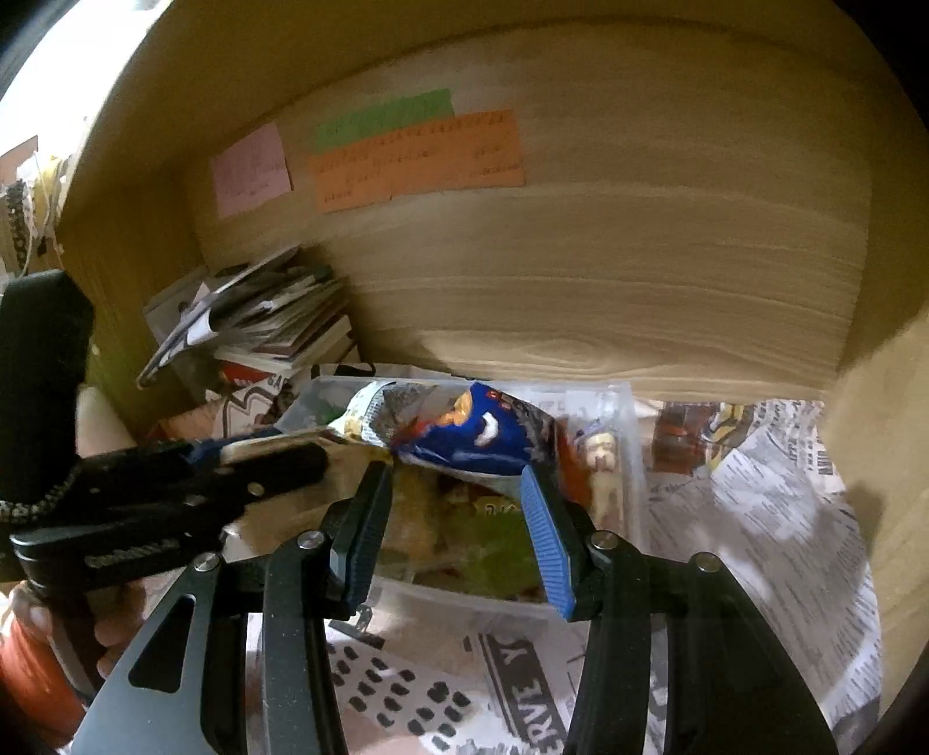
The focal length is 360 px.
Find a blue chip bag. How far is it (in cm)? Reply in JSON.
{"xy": [492, 434], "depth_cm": 17.5}
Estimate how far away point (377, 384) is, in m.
0.23
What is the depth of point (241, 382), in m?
0.35
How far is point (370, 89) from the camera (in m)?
0.22
